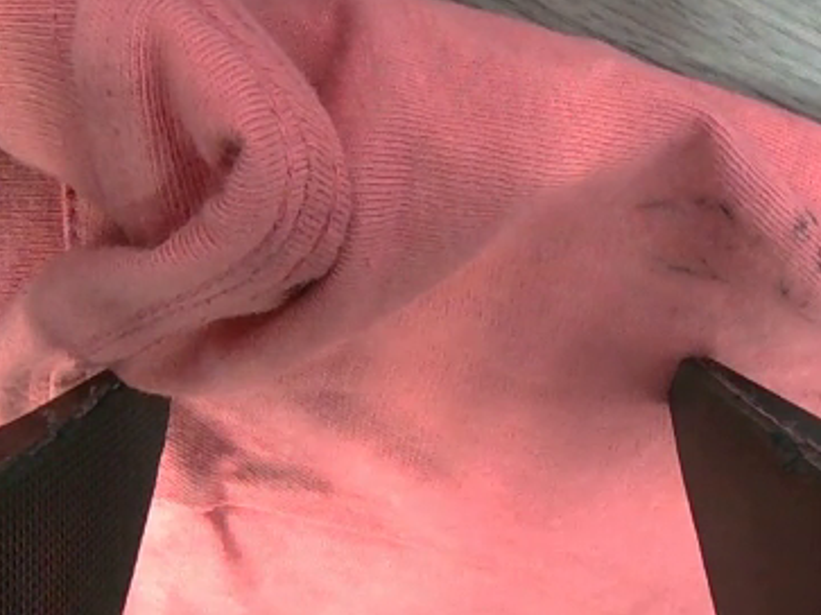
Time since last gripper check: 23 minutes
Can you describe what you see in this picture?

My two dark gripper fingers are pressed against a rumpled piece of pinkish fabric with dark marks on it, and a bit of grey wood-look surface shows at the top right.

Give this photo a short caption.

Gripper over crumpled, marked fabric

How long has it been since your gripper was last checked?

23 minutes

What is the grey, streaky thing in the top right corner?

It looks like a surface with a wood-grain pattern.

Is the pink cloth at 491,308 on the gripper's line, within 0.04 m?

yes

